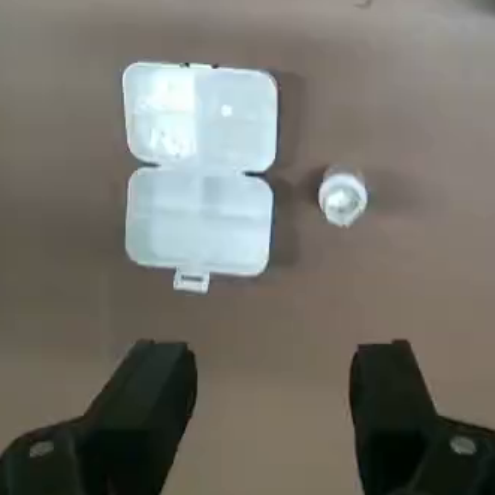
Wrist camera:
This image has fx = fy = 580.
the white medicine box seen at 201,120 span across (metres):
0.095
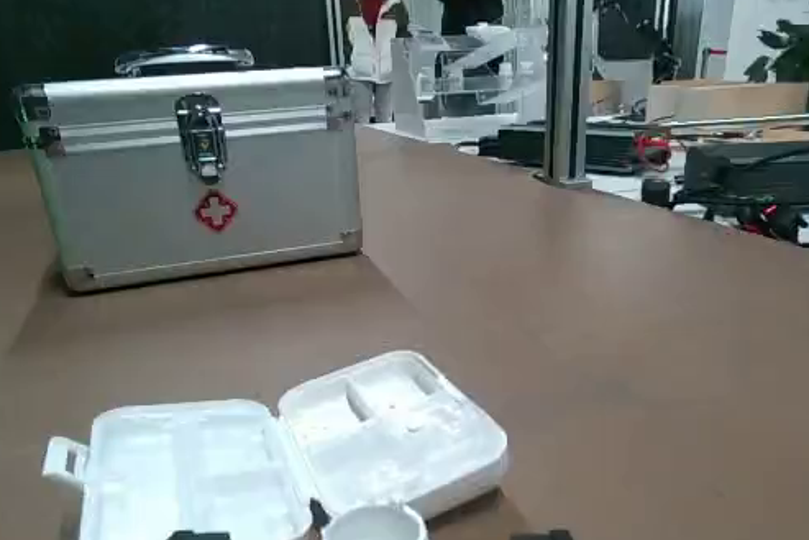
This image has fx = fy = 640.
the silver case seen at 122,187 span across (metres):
0.153
